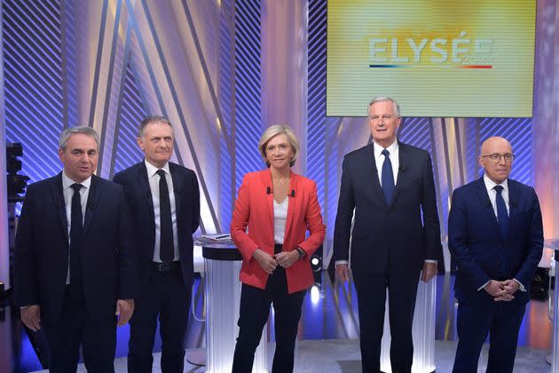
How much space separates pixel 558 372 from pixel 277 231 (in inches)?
75.2

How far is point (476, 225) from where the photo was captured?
105 inches

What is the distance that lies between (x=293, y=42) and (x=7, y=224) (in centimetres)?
351

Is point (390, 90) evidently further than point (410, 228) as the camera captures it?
Yes

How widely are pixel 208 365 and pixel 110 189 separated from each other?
54.7 inches

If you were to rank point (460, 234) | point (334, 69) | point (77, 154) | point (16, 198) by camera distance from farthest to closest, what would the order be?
point (334, 69) → point (16, 198) → point (460, 234) → point (77, 154)

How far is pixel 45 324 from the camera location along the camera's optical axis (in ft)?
7.41

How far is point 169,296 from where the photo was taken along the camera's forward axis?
107 inches

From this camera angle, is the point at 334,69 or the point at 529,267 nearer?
the point at 529,267

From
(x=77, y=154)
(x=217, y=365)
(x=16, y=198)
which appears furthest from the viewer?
(x=16, y=198)

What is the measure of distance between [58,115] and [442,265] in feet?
15.7

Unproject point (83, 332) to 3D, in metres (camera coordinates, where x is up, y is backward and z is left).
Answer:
(-0.60, -2.32, 0.81)

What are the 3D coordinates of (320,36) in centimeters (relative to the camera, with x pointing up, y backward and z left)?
(181, -681, -50)

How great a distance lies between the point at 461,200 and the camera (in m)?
2.72

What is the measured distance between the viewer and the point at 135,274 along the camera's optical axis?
241 cm

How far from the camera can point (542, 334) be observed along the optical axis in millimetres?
4492

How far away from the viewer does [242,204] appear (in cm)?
270

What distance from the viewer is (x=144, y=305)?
8.73ft

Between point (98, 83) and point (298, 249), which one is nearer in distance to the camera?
point (298, 249)

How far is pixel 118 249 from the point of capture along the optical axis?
239cm

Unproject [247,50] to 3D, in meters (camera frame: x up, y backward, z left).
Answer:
(1.60, -6.61, 0.38)

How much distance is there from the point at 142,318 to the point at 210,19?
4.45m

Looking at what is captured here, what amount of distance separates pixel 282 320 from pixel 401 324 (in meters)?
0.62
